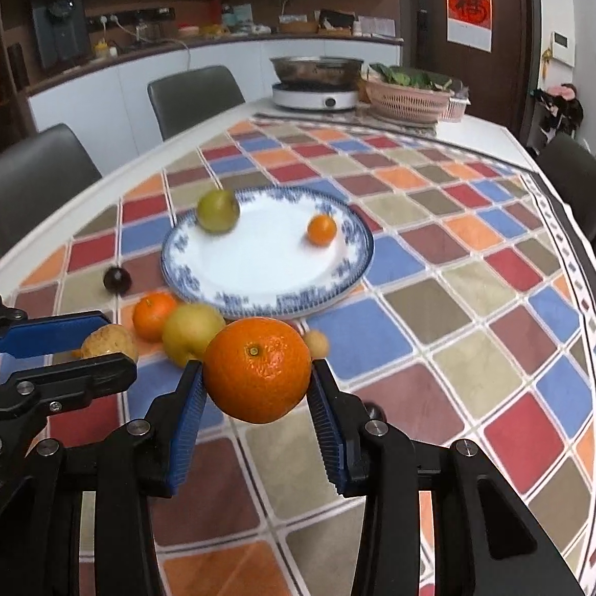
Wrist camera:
Query: Tallying items from right to left across the image, does the orange at (258,361) get tallied before the small tan fruit at (111,338)?
Result: Yes.
Query: Trading the positions of the dark small fruit at (116,278) and the orange at (258,361), which of them, the dark small fruit at (116,278) or the orange at (258,361), moves to the left?
Result: The orange.
Query: When adding a border on one side to centre the small tan fruit at (111,338), which side gets the border, right or left?
Result: Left.
Query: Suppose scene points in front of the lens get negative z values. Which object's z is the maximum of the two, the dark small fruit at (116,278) or the orange at (258,361)?
Result: The orange.
Query: Assuming the dark small fruit at (116,278) and the small tan fruit at (111,338) were identical in real size, which would cover more pixels, the dark small fruit at (116,278) or the small tan fruit at (111,338)?
Result: The small tan fruit.
Query: As a diptych made by cutting this image in two, which panel omits the dark small fruit at (116,278), right or left?
Result: Right.
